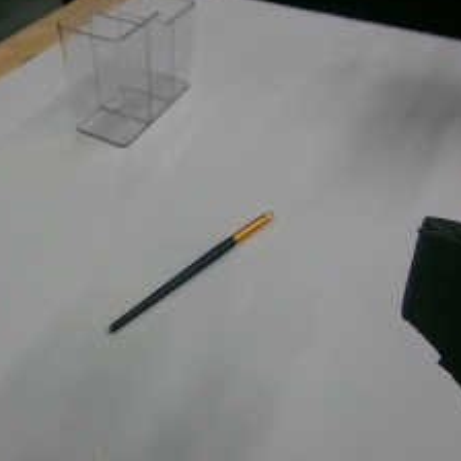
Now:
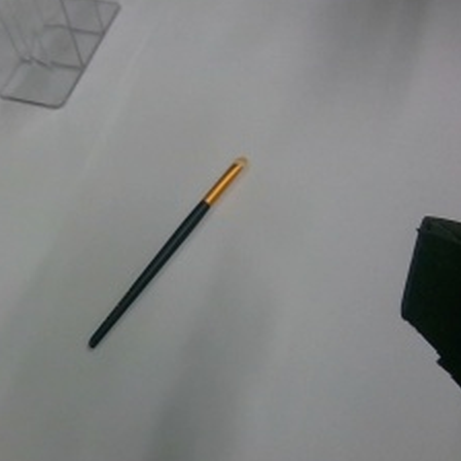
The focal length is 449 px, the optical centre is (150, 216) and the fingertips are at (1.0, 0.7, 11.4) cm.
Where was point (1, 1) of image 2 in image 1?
[100, 59]
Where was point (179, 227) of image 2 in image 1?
[207, 253]
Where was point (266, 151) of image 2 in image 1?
[293, 210]
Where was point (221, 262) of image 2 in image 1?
[239, 286]
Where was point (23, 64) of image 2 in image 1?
[102, 110]
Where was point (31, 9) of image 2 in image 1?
[121, 71]
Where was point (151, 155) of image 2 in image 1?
[193, 196]
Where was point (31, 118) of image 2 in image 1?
[99, 151]
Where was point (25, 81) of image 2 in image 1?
[101, 122]
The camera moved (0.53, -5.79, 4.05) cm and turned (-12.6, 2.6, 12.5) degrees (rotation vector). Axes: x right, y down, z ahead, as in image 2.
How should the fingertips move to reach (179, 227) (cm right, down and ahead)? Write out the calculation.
In image 1: (207, 253)
Lens distortion: small
Without the rotation = (207, 253) rotated by (12.6, -2.6, -12.5) degrees = (183, 143)
Parallax in y = 143 - 227 = -84 px
Pixels from centre = 143 - 216 = -73 px
Depth = (focal length * move down - pixels from centre * move ahead) / parallax = (449 * (-5.79) - (-73) * 4.05) / (-84) = (-2599.71 - (-295.65)) / (-84) = -2304.06 / (-84) = 27.4 cm
Right of the camera = (x - centre x) * depth / focal length = (179 - 150) * 27.4 / 449 = 1.8 cm
Down from the camera = (y - centre y) * depth / focal length = (227 - 216) * 27.4 / 449 = 0.7 cm
From the fingertips = (right, down, depth) - fingertips = (1.8, 0.7, 27.4) - (1.0, 0.7, 11.4) = (0.8, 0.0, 16.0) cm
Between the fingers? no
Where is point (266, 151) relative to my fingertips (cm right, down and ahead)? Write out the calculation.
In image 1: (293, 210)
Lens distortion: small
Without the rotation = (293, 210) rotated by (12.6, -2.6, -12.5) degrees = (260, 81)
Parallax in y = 81 - 151 = -70 px
Pixels from centre = 81 - 216 = -135 px
Depth = (focal length * move down - pixels from centre * move ahead) / parallax = (449 * (-5.79) - (-135) * 4.05) / (-70) = (-2599.71 - (-546.75)) / (-70) = -2052.96 / (-70) = 29.3 cm
Right of the camera = (x - centre x) * depth / focal length = (266 - 150) * 29.3 / 449 = 7.6 cm
Down from the camera = (y - centre y) * depth / focal length = (151 - 216) * 29.3 / 449 = -4.2 cm
From the fingertips = (right, down, depth) - fingertips = (7.6, -4.2, 29.3) - (1.0, 0.7, 11.4) = (6.6, -4.9, 17.9) cm
Between the fingers? no
